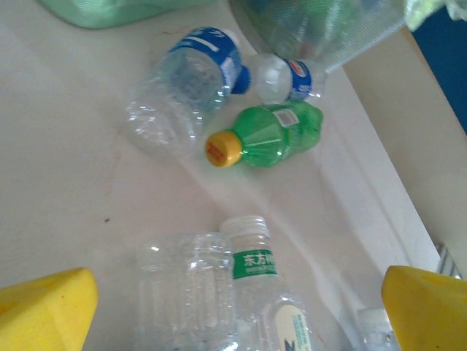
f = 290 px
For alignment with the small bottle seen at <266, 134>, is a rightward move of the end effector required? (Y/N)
Y

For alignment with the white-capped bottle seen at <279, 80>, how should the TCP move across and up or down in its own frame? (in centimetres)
It's 4.9 cm right and 2.8 cm up in the gripper's frame.

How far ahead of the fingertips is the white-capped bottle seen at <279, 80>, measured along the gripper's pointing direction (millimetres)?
274 mm from the fingertips.

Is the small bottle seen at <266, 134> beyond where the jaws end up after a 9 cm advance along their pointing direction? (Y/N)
Y

